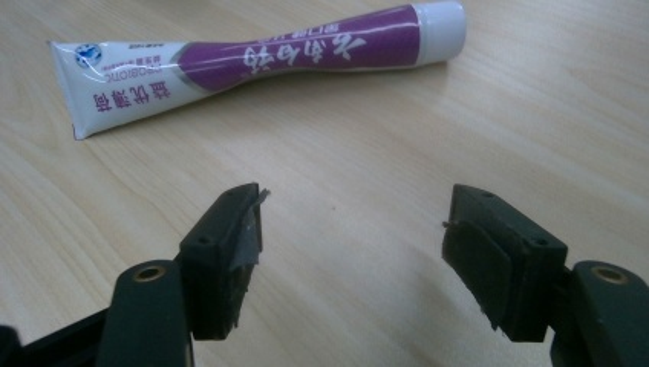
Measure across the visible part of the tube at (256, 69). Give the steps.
True size ≈ 18.7 cm
Opposite edges: (63, 90), (459, 49)
Apparent size = √((459 − 63)² + (90 − 49)²) = 398 px
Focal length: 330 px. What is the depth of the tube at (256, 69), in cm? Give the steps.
Depth = focal length × true size / apparent size = 330 × 18.7 / 398 = 15.5 cm
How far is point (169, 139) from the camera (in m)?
0.162
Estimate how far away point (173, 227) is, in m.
0.139
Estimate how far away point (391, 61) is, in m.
0.153
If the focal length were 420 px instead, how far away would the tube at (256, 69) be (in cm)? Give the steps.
Depth = focal length × true size / apparent size = 420 × 18.7 / 398 = 19.7 cm
